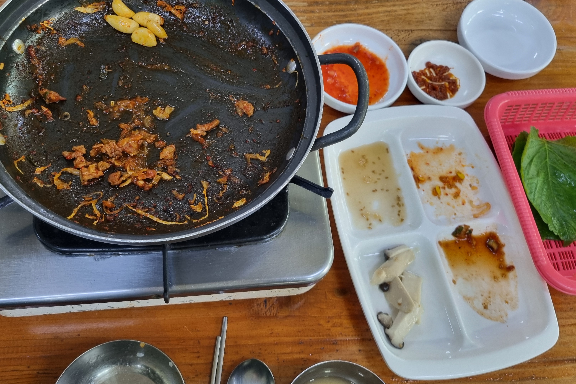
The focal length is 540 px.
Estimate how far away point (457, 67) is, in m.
0.61
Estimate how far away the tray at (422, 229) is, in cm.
53.7
